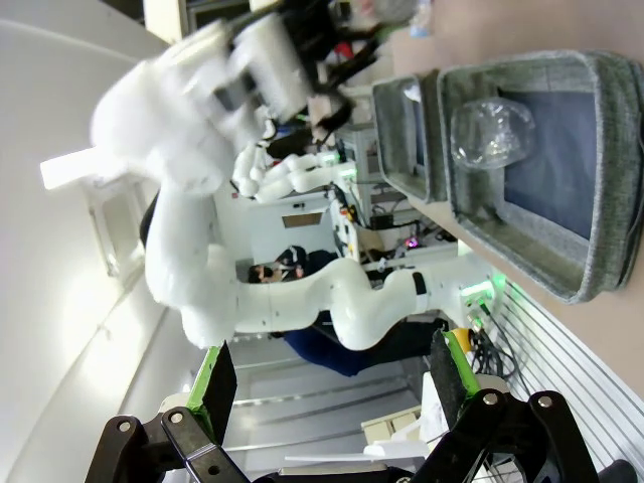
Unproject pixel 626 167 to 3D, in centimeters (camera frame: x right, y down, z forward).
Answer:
(24.7, -6.8, 21.8)

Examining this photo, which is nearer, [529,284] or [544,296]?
[544,296]

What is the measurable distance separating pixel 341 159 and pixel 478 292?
1737mm

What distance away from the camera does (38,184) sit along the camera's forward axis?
5.588 ft

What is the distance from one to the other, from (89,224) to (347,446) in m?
3.069

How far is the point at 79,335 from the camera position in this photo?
1.900 m

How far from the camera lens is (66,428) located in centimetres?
154.2

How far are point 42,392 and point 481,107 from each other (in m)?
2.176

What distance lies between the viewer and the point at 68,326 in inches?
71.47

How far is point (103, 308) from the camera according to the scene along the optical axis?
87.19 inches

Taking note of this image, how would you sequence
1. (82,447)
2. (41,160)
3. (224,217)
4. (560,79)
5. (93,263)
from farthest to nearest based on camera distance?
1. (224,217)
2. (93,263)
3. (41,160)
4. (82,447)
5. (560,79)

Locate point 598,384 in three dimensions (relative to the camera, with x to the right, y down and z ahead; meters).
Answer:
(0.462, 0.222, 0.459)

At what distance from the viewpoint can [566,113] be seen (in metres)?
0.312

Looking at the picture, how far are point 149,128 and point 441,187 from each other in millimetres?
441

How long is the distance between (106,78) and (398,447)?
11.100ft

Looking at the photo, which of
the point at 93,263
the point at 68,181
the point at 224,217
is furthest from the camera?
the point at 224,217

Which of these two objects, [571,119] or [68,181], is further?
[68,181]

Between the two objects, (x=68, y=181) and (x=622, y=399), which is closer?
(x=622, y=399)

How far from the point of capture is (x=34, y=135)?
5.480 feet

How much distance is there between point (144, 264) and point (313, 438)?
93.51 inches

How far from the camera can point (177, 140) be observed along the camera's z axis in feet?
1.131

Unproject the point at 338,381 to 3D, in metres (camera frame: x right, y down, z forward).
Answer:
(0.209, 1.542, 4.187)

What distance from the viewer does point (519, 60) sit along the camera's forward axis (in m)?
0.273
